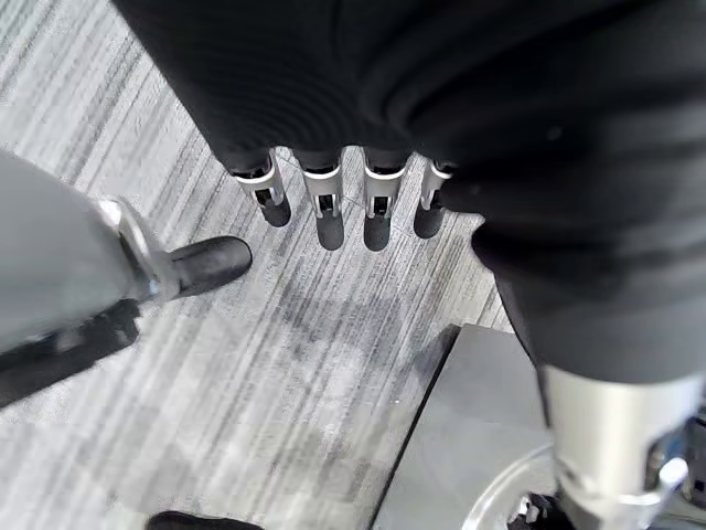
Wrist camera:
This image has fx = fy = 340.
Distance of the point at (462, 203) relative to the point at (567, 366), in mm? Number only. 38
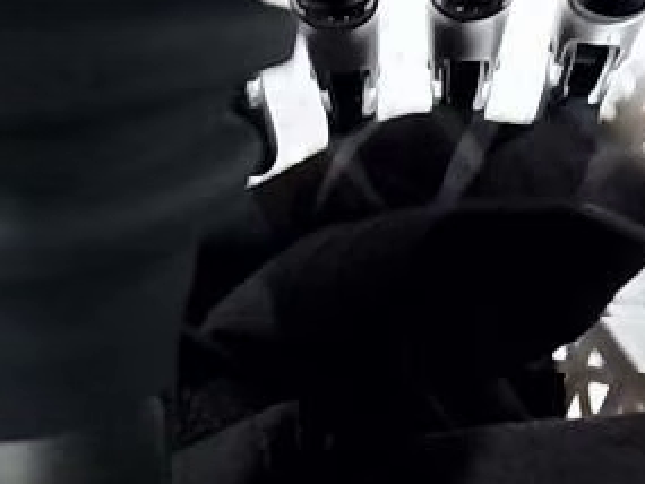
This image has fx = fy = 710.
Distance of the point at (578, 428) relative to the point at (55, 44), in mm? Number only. 79
